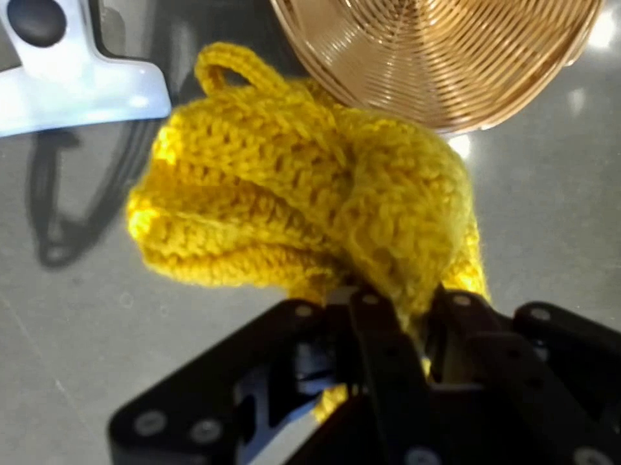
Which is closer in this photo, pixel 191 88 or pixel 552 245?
pixel 191 88

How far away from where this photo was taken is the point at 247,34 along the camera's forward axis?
0.24 metres

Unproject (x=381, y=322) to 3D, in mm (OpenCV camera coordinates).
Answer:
(17, 22, 115)

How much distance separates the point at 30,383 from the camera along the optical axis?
11.06 inches

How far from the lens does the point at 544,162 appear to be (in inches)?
11.03

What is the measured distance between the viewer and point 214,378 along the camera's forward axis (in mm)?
95

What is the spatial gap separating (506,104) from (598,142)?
83mm

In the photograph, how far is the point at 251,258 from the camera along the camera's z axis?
16.0 cm

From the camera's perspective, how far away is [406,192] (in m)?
0.14

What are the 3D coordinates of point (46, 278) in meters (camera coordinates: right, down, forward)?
(-0.147, 0.025, 0.263)

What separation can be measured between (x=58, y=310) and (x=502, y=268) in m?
0.27

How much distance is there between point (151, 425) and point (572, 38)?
0.24 m

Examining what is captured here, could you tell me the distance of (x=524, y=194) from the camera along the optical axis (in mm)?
285

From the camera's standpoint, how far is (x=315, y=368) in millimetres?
119

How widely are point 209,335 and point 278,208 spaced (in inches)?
6.21

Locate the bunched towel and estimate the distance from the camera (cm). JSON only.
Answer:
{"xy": [279, 194], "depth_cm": 15.2}

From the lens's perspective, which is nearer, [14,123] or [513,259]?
[14,123]

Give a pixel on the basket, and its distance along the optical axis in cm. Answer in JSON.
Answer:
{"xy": [441, 71], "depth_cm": 24.9}

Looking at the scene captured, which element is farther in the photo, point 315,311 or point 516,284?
point 516,284
